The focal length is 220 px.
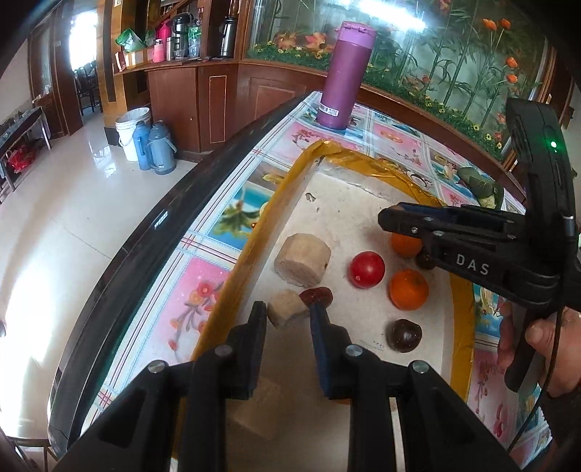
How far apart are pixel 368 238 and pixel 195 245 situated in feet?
0.530

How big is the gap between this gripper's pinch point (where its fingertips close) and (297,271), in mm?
31

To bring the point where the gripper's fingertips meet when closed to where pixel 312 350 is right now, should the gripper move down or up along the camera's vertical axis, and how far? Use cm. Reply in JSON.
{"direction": "down", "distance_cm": 3.5}

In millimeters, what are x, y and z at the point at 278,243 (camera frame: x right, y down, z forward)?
(-7, -6, 189)

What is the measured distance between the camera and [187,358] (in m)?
0.127

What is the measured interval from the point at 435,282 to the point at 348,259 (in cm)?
10.6

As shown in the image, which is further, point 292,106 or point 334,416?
point 292,106

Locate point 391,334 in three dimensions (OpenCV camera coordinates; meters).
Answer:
(0.079, 0.063, 0.147)

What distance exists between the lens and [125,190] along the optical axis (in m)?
1.192

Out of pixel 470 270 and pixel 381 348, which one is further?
pixel 381 348

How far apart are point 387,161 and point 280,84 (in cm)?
105.5

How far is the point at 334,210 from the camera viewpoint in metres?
0.224

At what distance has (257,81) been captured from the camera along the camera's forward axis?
3.299ft

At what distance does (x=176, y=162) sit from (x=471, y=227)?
1698mm

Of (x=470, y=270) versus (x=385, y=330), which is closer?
(x=470, y=270)

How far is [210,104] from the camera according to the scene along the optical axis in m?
1.085

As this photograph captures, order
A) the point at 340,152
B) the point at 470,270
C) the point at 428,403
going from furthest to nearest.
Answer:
the point at 340,152
the point at 470,270
the point at 428,403

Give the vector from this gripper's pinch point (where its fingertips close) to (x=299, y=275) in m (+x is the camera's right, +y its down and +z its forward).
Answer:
(0.009, -0.017, 0.025)

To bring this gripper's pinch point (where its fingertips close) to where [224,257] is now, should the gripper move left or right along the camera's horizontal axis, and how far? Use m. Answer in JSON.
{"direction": "left", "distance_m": 0.051}

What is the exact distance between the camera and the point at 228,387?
62 mm

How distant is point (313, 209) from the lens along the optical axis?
0.218 m

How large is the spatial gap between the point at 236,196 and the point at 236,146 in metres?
0.098

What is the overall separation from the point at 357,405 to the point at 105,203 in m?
1.675

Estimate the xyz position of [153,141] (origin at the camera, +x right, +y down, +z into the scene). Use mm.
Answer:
(-841, -686, 1095)

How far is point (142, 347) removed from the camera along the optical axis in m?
0.123

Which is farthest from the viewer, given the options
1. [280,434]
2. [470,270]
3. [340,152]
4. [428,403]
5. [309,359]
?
[340,152]

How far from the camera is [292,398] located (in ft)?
0.400
